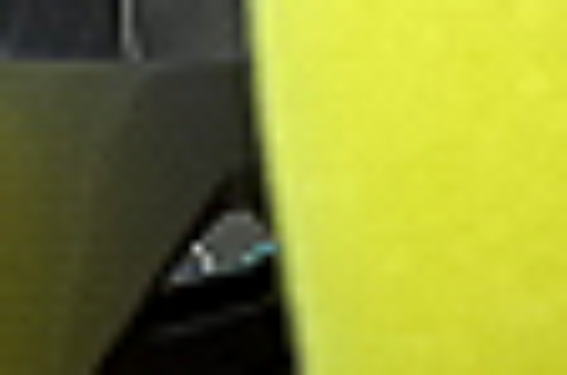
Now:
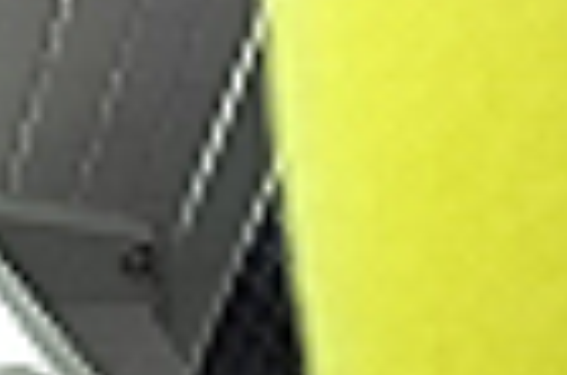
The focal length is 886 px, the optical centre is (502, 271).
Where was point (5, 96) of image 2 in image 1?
out of view
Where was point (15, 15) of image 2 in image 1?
out of view
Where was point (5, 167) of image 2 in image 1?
out of view
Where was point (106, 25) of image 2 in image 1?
out of view
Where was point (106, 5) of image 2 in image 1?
out of view
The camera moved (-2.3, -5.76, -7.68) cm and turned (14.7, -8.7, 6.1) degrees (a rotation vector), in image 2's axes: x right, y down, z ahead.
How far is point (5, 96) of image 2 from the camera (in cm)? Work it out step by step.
Same point in image 1: out of view, so can't triangulate
Depth by eye ~ 87.5 cm
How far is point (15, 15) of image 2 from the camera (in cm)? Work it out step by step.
Same point in image 1: out of view, so can't triangulate
Depth by eye ~ 83.6 cm
